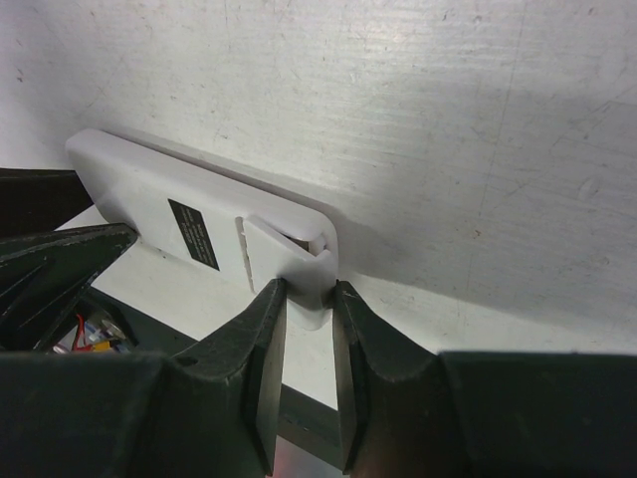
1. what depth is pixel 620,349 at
4.7 in
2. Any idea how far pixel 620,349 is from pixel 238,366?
4.7 in
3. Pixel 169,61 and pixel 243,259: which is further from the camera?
pixel 243,259
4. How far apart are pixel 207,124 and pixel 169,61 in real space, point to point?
0.9 in
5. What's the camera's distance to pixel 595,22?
2.8 in
